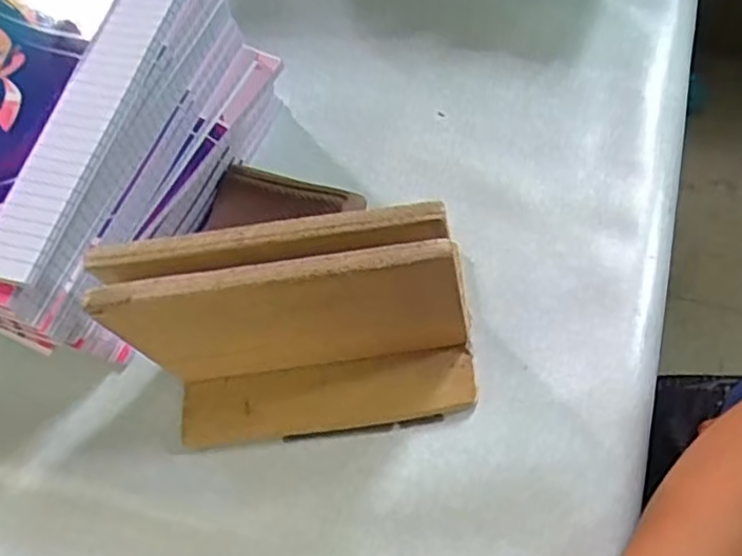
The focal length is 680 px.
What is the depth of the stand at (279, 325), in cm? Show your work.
Opposite edges: (86, 311), (461, 263)
Actual size ≈ 18.4 cm
Size in the image = √((461 − 86)² + (311 − 263)²) = 378 px
Distance = focal length × actual size ÷ size in the image = 680 × 18.4 ÷ 378 = 33.1 cm
